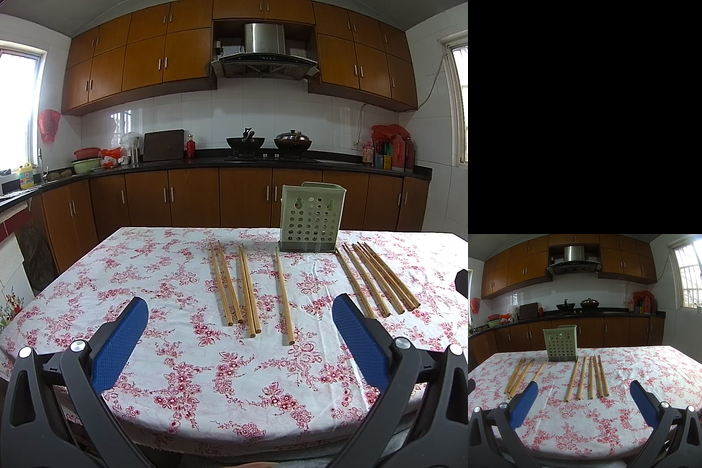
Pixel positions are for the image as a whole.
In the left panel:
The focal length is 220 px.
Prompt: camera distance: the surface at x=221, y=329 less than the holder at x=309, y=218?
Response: yes

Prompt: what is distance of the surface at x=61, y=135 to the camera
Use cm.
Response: 166 cm

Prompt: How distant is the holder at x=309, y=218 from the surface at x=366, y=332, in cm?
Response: 39 cm

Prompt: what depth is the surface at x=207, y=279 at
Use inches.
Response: 15 in

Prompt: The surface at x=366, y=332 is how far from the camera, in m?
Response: 0.07 m

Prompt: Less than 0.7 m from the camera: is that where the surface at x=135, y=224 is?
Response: no

